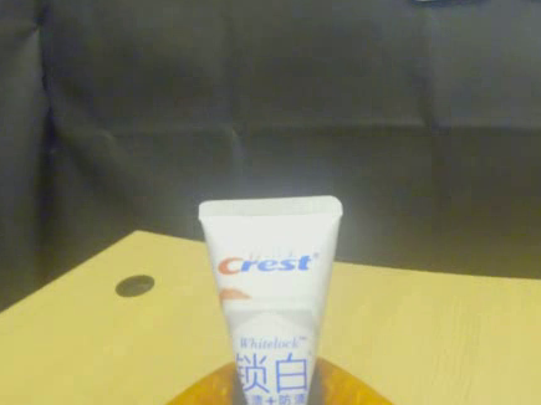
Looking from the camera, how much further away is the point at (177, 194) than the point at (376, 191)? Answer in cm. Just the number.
17.0

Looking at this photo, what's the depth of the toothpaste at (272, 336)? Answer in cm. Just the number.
11.0

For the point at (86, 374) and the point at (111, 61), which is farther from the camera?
point at (111, 61)

